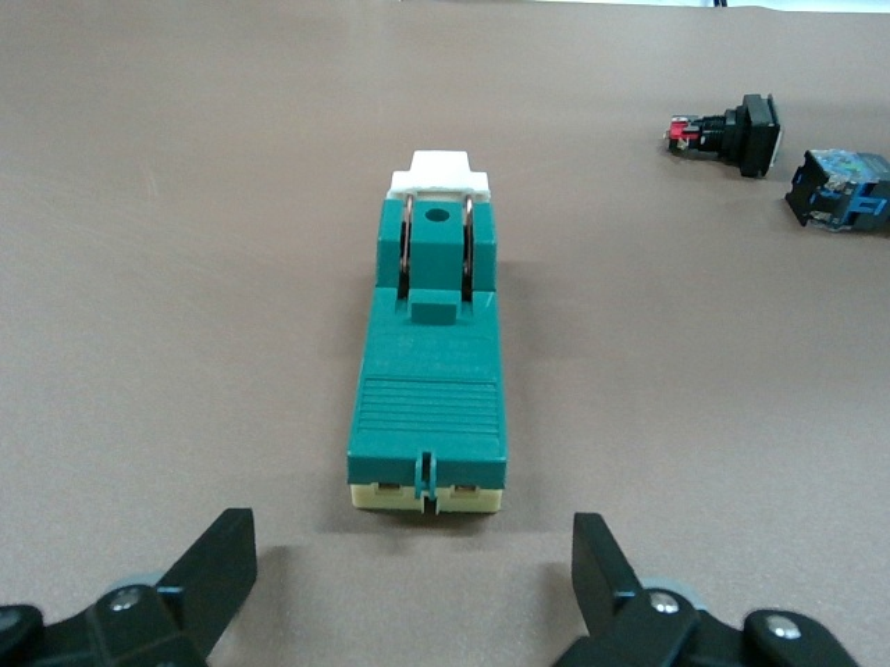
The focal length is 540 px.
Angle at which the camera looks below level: 44 deg
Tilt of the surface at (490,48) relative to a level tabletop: 0 deg
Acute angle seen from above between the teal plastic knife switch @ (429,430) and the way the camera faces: 1 deg
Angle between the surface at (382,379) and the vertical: 87 deg
